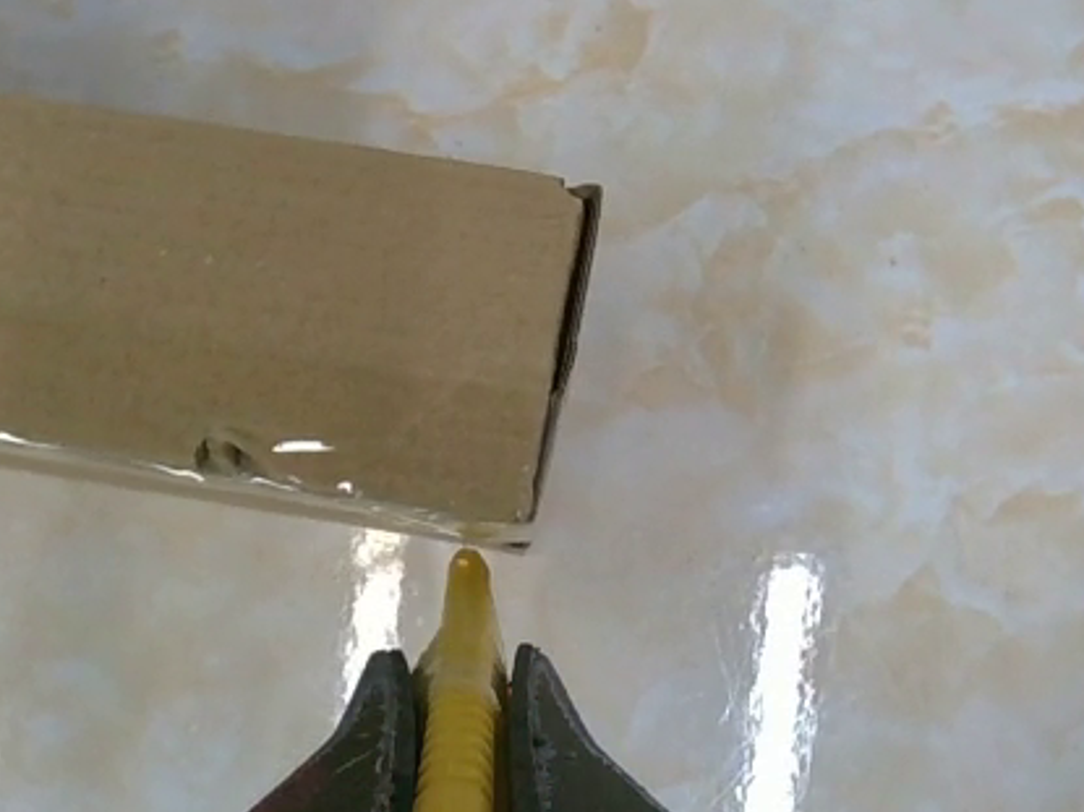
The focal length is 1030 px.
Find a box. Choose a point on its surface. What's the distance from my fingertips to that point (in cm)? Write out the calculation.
Where the fingertips would meet: at (475, 680), depth ~ 14.9 cm
Box: at (173, 304), depth ~ 14.7 cm
Forward = object depth - fingertip depth = 14.7 - 14.9 = -0.2 cm
Right of the fingertips ~ -4.3 cm
Down from the fingertips ~ -5.4 cm
Straight-line distance = sqrt(forward**2 + right**2 + down**2) = sqrt((-0.2)**2 + (-4.3)**2 + (-5.4)**2) = 6.9 cm
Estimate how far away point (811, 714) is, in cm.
23.7
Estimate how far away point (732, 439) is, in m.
0.239
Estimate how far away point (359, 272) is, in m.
0.147
